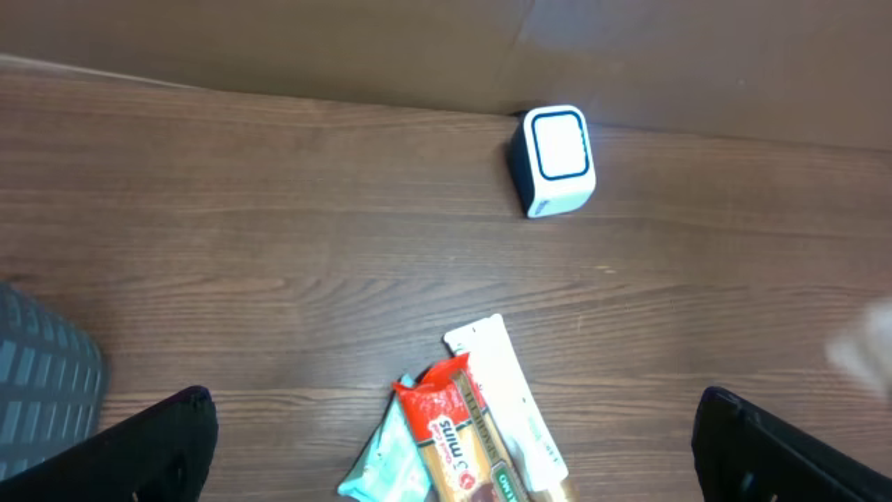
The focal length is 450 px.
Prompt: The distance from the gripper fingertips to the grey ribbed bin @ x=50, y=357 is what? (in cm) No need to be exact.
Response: Close to 41 cm.

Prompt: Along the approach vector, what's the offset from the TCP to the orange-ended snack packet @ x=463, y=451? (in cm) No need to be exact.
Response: Approx. 25 cm.

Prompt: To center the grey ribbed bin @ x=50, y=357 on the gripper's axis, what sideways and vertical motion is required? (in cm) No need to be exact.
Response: It's 31 cm left and 16 cm down in the gripper's frame.

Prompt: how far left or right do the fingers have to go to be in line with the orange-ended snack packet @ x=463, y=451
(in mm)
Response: I'd say 14 mm right.

